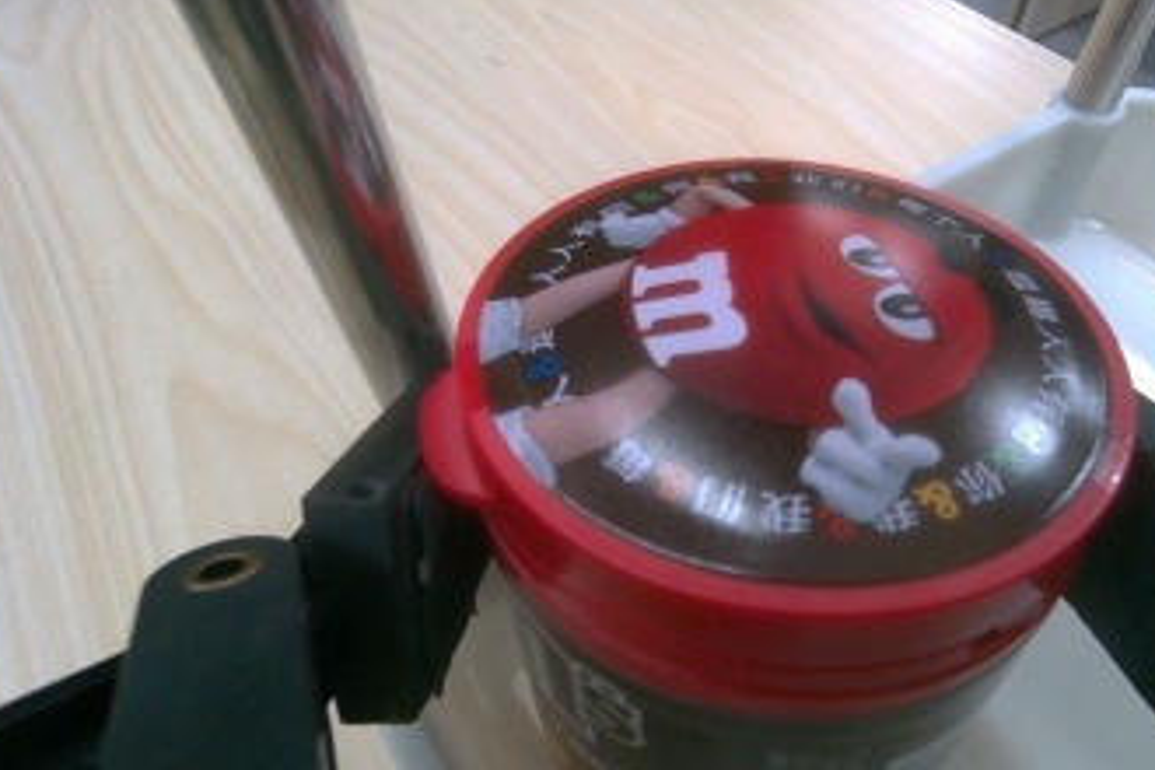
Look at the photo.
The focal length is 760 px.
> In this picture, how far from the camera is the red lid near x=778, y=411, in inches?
2.7 inches.
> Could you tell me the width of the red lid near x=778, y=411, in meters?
0.060 meters.
